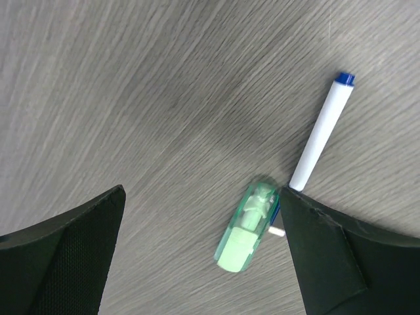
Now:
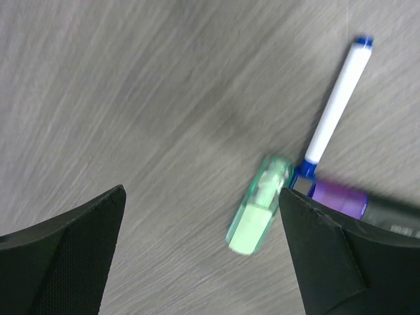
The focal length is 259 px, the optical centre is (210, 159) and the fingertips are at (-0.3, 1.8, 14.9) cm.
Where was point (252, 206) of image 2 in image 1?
[238, 228]
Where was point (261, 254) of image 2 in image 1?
[250, 271]
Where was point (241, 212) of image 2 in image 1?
[228, 234]
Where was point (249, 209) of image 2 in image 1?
[235, 231]
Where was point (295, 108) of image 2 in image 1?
[279, 137]
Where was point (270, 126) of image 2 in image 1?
[256, 152]
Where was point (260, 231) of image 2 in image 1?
[247, 252]
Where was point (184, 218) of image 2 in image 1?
[175, 234]
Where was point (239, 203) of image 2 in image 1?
[226, 224]
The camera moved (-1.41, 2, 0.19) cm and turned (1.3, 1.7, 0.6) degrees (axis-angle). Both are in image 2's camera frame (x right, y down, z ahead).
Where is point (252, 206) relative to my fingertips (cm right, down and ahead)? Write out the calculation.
In image 1: (238, 228)
Lens distortion: small
Corrected for the turn = (238, 228) rotated by (-1.3, -1.7, -0.6) degrees = (231, 234)
Shift in y = 234 - 206 = 28 px
Pixels from centre = 234 - 159 = 75 px
Depth = (focal length * move down - pixels from centre * move ahead) / shift = (259 * 2 - 75 * 0.19) / 28 = (518 - 14.25) / 28 = 503.75 / 28 = 18.0 cm
Right of the camera = (x - centre x) * depth / focal length = (252 - 210) * 18.0 / 259 = 2.9 cm
Down from the camera = (y - centre y) * depth / focal length = (206 - 159) * 18.0 / 259 = 3.3 cm
From the fingertips = (right, down, depth) - fingertips = (2.9, 3.3, 18.0) - (-0.3, 1.8, 14.9) = (3.2, 1.5, 3.1) cm
Between the fingers? no
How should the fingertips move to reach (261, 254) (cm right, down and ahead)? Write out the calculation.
In image 1: (250, 271)
Lens distortion: small
Corrected for the turn = (250, 271) rotated by (-1.3, -1.7, -0.6) degrees = (244, 277)
Shift in y = 277 - 254 = 23 px
Pixels from centre = 277 - 159 = 118 px
Depth = (focal length * move down - pixels from centre * move ahead) / shift = (259 * 2 - 118 * 0.19) / 23 = (518 - 22.42) / 23 = 495.58 / 23 = 21.5 cm
Right of the camera = (x - centre x) * depth / focal length = (261 - 210) * 21.5 / 259 = 4.2 cm
Down from the camera = (y - centre y) * depth / focal length = (254 - 159) * 21.5 / 259 = 7.9 cm
From the fingertips = (right, down, depth) - fingertips = (4.2, 7.9, 21.5) - (-0.3, 1.8, 14.9) = (4.5, 6.1, 6.6) cm
Between the fingers? no
